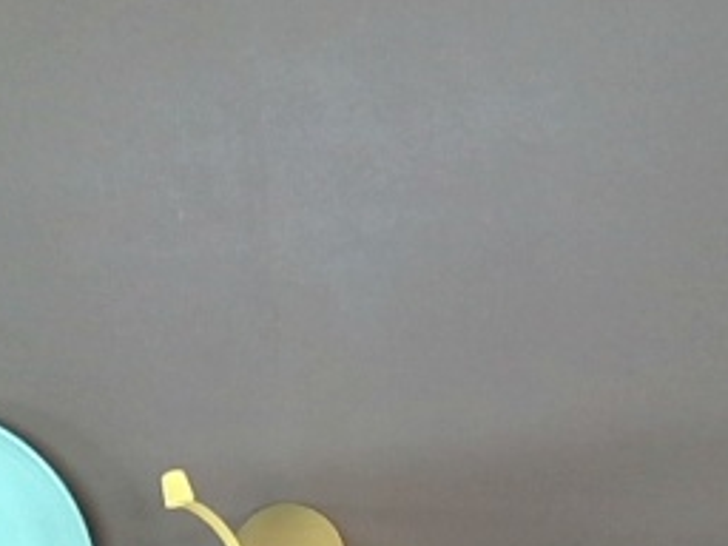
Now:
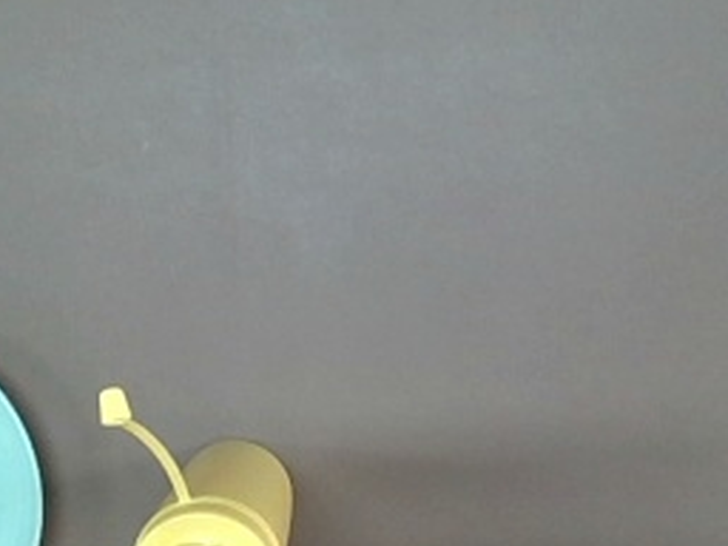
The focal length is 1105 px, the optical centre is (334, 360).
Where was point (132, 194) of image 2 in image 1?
[170, 265]
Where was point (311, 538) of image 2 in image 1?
out of view
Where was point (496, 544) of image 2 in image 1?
out of view
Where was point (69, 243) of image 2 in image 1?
[110, 316]
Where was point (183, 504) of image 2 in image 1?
out of view
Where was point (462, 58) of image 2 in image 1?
[489, 111]
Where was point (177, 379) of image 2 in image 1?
[224, 446]
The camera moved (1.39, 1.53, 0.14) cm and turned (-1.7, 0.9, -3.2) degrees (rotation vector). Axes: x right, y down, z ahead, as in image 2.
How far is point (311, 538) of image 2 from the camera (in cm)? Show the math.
Same point in image 1: out of view, so can't triangulate
Estimated depth ≈ 61.1 cm
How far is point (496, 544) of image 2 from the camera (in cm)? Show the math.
Same point in image 1: out of view, so can't triangulate
Estimated depth ≈ 61.0 cm
